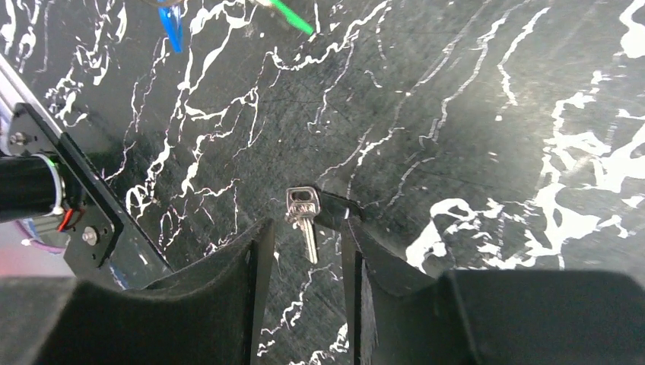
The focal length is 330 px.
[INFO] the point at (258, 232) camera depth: 12.0 centimetres
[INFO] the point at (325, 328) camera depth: 22.9 centimetres
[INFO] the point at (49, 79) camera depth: 33.5 centimetres
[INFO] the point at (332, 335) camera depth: 22.8 centimetres
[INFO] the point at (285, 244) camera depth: 23.4 centimetres
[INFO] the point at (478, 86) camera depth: 16.6 centimetres
